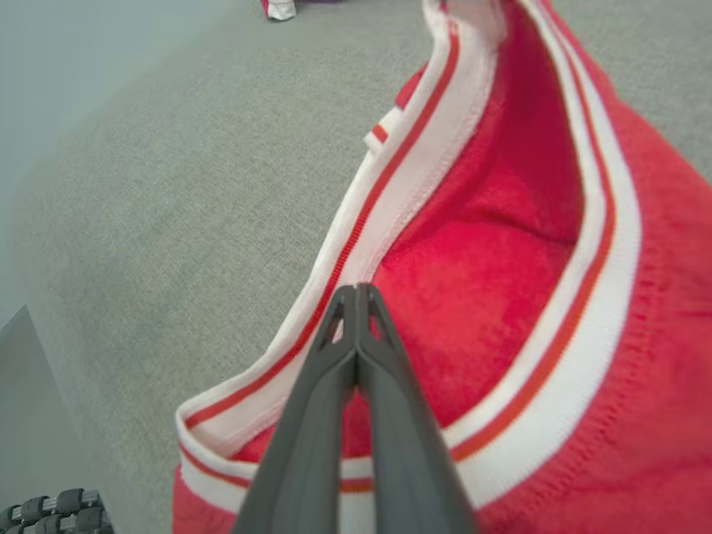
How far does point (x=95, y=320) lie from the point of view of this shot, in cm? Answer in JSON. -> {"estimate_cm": 19.0}
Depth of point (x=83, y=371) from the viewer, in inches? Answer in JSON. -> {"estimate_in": 6.9}
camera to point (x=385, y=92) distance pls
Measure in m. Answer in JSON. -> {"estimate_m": 0.216}
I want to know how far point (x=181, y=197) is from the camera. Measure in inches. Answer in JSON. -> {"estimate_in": 8.7}
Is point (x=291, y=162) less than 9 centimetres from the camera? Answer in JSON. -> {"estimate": false}
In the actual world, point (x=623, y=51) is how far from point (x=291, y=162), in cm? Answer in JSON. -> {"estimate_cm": 17.8}
